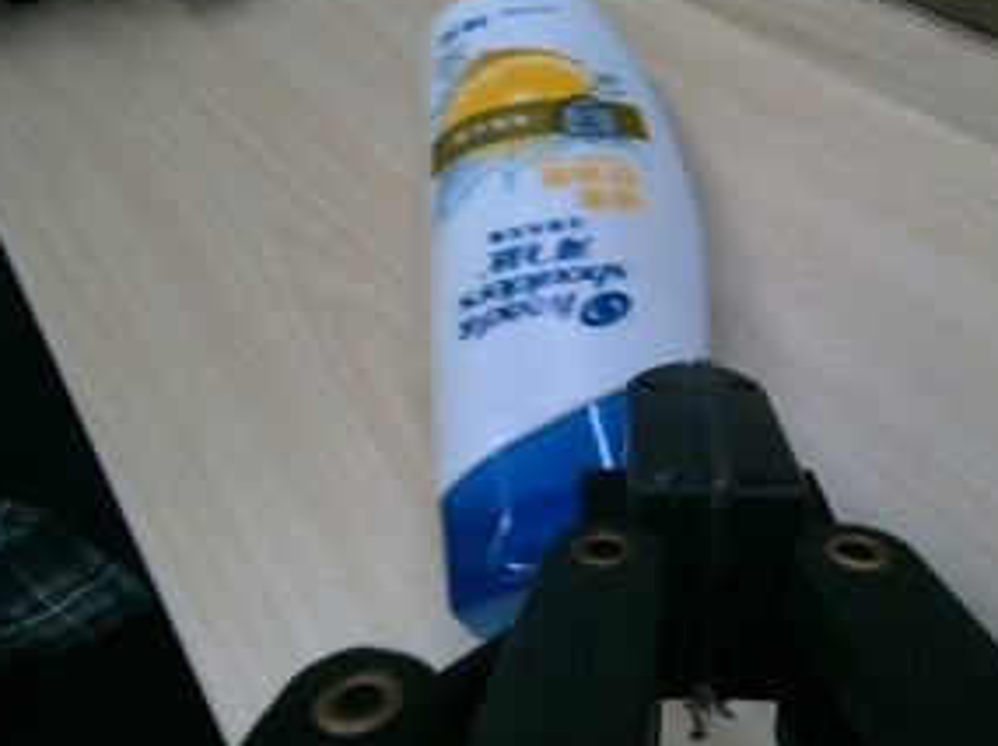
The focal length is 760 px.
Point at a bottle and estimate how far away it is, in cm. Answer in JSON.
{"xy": [569, 253], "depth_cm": 14.6}
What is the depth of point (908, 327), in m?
0.17
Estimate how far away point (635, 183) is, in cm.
16.1
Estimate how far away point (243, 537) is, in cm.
16.7
